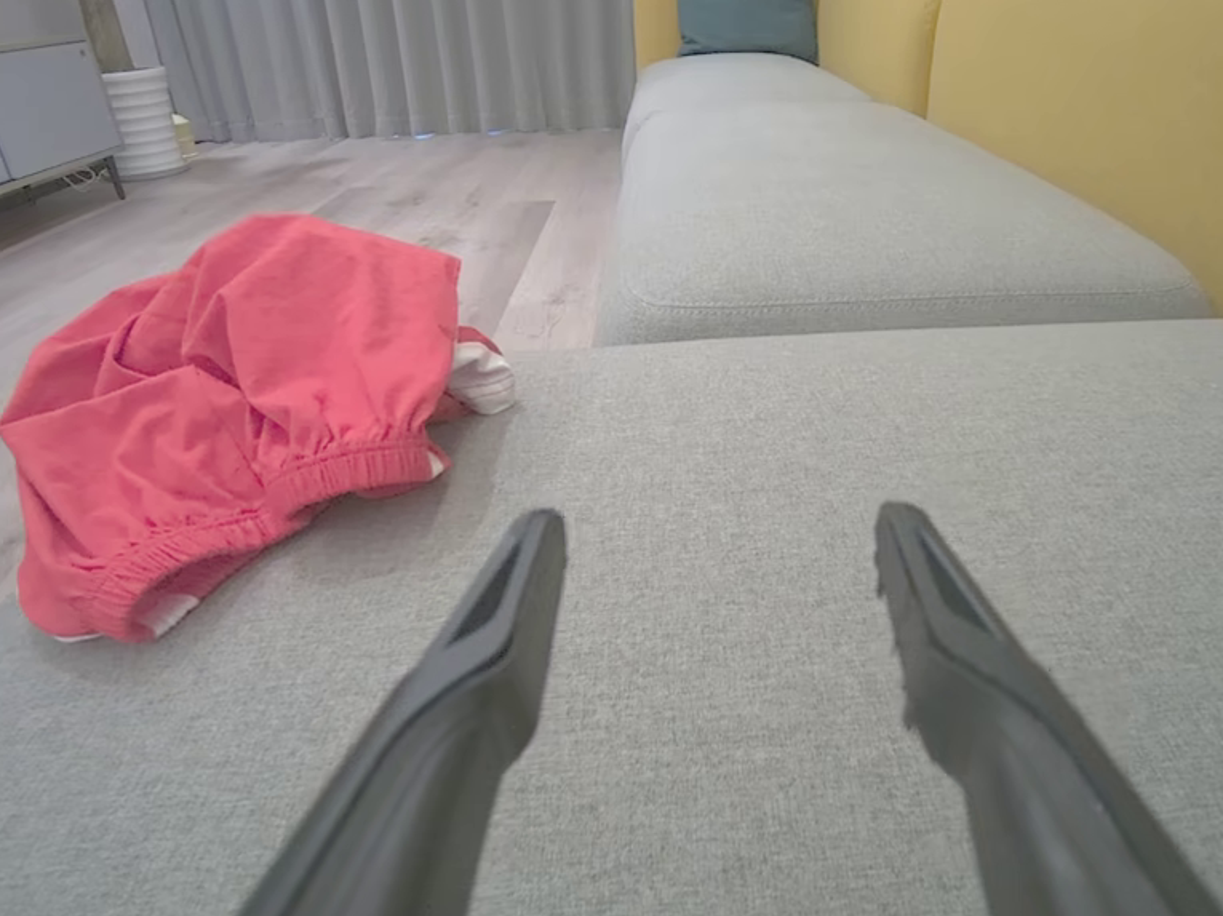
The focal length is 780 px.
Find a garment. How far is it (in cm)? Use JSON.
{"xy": [231, 403], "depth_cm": 31.9}
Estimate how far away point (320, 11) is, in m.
3.26
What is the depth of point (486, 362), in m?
0.40
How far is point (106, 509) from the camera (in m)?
0.29
